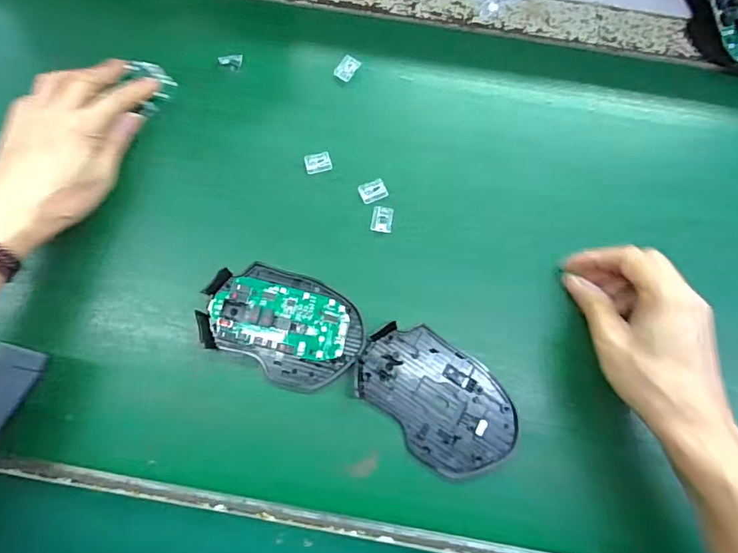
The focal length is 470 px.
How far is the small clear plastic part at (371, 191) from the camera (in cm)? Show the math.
Opposite edges: (359, 197), (386, 187)
Physical size ≈ 2.3 cm
Size in pixels = √((386 - 359)² + (197 - 187)²) = 29 px
Distance = focal length · physical size / size in pixels = 470 · 2.3 / 29 = 37.3 cm
